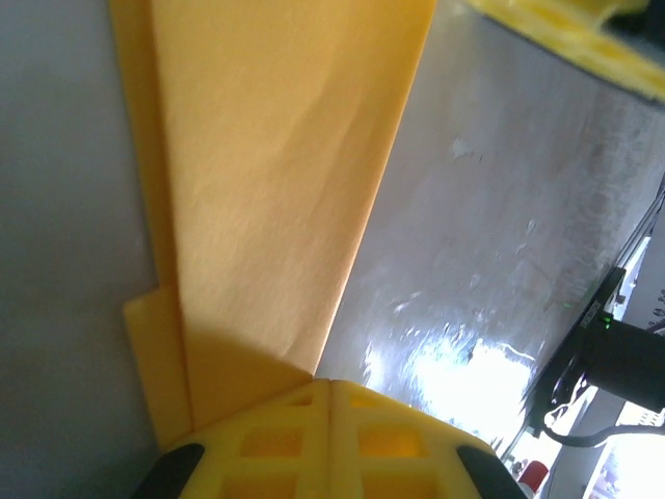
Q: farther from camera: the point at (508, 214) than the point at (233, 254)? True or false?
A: True
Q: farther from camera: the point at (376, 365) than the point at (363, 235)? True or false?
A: True
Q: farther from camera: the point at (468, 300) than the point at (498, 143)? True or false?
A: True
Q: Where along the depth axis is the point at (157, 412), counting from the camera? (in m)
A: Approximately 0.064 metres.
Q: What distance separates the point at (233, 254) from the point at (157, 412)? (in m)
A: The distance is about 0.027 metres.
